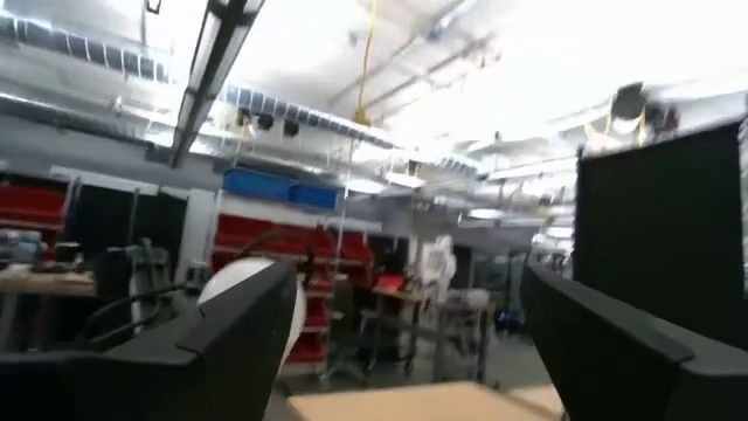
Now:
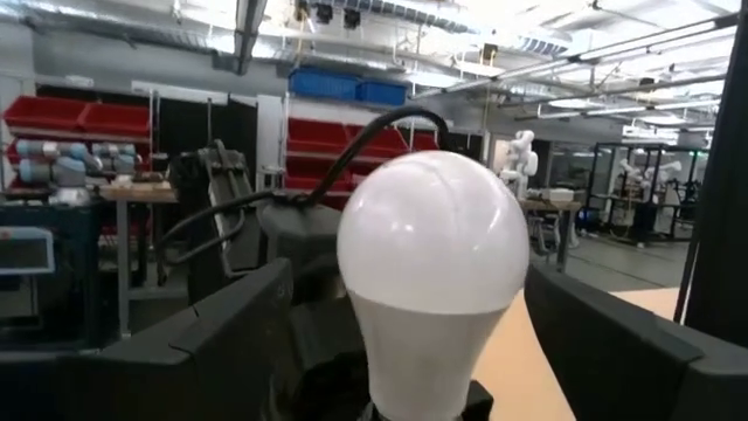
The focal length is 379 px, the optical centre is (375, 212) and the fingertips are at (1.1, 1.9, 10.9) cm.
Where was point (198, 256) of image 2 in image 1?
[114, 340]
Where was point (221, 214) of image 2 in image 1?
[139, 302]
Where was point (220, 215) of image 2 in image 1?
[137, 303]
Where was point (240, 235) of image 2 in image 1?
[153, 322]
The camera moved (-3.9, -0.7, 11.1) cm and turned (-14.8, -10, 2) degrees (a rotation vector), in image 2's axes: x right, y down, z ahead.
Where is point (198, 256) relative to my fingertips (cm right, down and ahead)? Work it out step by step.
Same point in image 1: (114, 340)
Lens distortion: small, but the point shifts too little to triangulate reliably
Depth ≈ 31.7 cm
Right of the camera ≈ -15.0 cm
Down from the camera ≈ 3.7 cm
Offset = (right, down, depth) − fingertips = (-15.0, 3.7, 31.7) − (1.1, 1.9, 10.9) = (-16.1, 1.8, 20.8) cm
Between the fingers? no
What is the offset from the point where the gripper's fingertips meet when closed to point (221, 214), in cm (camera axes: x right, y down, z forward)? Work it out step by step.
Same point in image 1: (139, 302)
Lens distortion: small
With the camera's turn undone = (139, 302) rotated by (14.8, 10, -2) degrees = (229, 205)
Shift in y = 205 − 214 = -9 px, too small to triangulate
Depth ≈ 30.5 cm
Right of the camera = (x − centre x) × depth ÷ focal length = (221 − 375) × 30.5 ÷ 379 = -12.4 cm
Down from the camera = (y − centre y) × depth ÷ focal length = (214 − 212) × 30.5 ÷ 379 = 0.2 cm
Offset = (right, down, depth) − fingertips = (-12.4, 0.2, 30.5) − (1.1, 1.9, 10.9) = (-13.5, -1.7, 19.6) cm
Between the fingers? no
